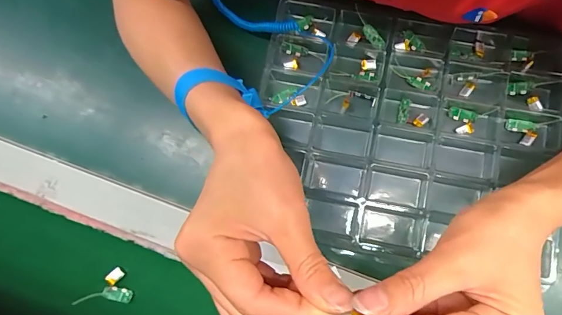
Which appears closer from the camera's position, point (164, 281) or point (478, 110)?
point (478, 110)

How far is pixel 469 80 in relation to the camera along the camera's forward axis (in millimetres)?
360

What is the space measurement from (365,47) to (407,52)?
4.4 cm

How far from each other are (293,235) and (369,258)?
0.185 meters

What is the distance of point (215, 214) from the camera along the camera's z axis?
196mm

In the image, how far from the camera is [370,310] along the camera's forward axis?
0.587ft

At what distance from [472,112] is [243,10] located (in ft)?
0.895

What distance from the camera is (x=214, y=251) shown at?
0.190 m

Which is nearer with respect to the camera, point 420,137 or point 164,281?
point 420,137

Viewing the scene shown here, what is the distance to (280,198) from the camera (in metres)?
0.205

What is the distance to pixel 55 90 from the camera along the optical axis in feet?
1.459

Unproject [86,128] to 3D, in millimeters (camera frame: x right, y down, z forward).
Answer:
(-198, -31, 433)

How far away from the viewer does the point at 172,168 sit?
40.6cm

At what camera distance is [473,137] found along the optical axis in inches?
14.01

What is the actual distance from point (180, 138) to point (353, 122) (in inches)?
6.97

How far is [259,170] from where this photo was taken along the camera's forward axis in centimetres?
21.0

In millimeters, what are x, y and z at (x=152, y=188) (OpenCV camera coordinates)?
(-124, 30, 408)

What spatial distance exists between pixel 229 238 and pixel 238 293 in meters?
0.026

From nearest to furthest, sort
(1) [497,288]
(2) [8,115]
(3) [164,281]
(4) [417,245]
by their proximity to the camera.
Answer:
(1) [497,288] → (4) [417,245] → (2) [8,115] → (3) [164,281]

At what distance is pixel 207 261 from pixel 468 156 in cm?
27.8

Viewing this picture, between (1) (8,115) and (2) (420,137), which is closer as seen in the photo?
(2) (420,137)

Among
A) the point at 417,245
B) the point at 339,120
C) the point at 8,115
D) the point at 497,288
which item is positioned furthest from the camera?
the point at 8,115

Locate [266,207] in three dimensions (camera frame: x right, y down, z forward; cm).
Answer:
(-0.6, 2.5, 20.2)
